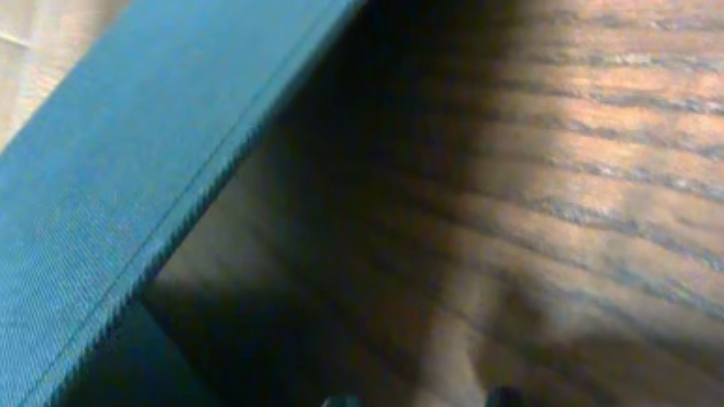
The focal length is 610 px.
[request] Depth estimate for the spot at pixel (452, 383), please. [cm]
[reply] Around 11.0 cm.
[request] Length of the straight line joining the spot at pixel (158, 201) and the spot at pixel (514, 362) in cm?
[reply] Around 6.4 cm.
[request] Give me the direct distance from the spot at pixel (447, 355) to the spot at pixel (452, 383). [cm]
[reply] Around 0.5 cm.
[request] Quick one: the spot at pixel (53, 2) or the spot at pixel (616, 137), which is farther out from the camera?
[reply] The spot at pixel (53, 2).
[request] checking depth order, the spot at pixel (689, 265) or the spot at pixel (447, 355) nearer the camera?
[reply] The spot at pixel (689, 265).
